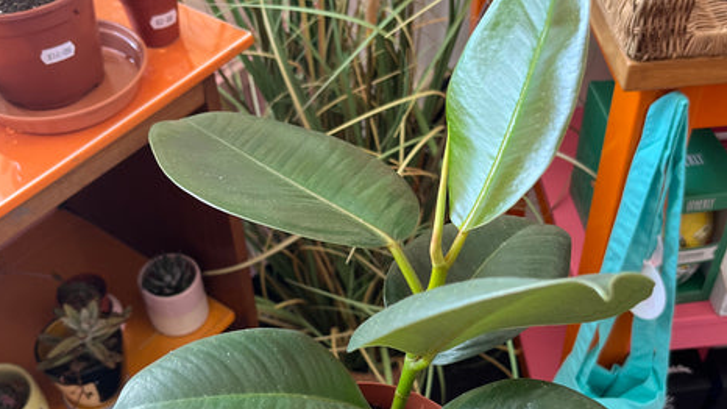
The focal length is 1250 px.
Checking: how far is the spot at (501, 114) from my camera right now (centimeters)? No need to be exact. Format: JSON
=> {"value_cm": 73}
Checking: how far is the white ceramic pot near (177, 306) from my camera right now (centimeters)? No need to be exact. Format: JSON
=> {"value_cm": 117}
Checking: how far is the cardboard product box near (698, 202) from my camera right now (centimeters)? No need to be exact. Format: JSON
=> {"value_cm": 106}
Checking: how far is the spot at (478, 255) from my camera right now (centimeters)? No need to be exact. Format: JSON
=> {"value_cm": 83}
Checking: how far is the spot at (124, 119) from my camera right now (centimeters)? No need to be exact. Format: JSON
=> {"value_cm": 97}
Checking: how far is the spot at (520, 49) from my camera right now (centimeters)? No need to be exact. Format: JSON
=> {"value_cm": 73}
